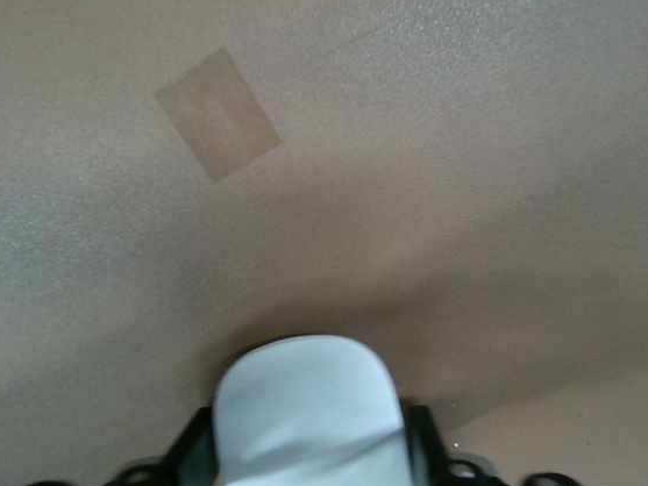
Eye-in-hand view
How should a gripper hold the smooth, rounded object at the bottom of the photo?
Gently and evenly by its sides
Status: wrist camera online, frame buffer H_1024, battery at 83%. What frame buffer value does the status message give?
The frame buffer value is H_1024.
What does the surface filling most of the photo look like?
A plain beige, slightly shiny surface
What's the z-distance of the point at pixel (307, 430) from the camera? Tell me briefly.
Its depth is about 5.4 inches.
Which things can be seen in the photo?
Tan four-sided patch, smooth white rounded object, black gripper parts
